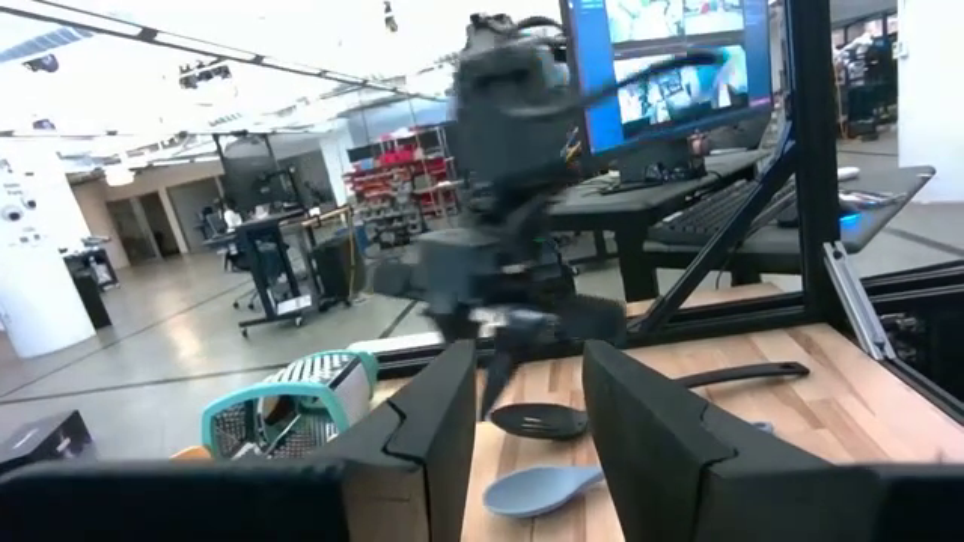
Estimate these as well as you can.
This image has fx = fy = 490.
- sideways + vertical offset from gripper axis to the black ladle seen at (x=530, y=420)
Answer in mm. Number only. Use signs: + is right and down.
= 36, 268
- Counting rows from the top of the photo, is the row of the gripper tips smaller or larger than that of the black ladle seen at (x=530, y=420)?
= smaller
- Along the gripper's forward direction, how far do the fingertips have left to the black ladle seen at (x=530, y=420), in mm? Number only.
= 340
